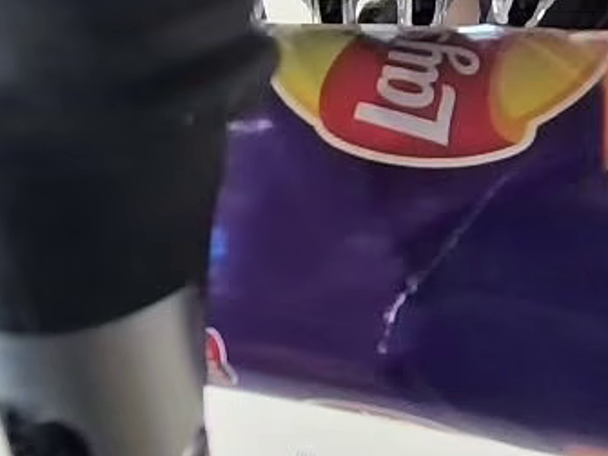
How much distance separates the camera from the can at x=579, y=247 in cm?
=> 7.1
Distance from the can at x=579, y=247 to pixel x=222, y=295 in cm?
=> 5.1
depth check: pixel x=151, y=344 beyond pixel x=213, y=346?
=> Nope.
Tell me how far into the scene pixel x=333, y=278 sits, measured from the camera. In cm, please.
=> 8.0
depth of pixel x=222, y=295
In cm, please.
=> 8.5
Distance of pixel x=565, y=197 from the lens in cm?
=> 7.3
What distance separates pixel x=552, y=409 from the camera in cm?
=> 7.5
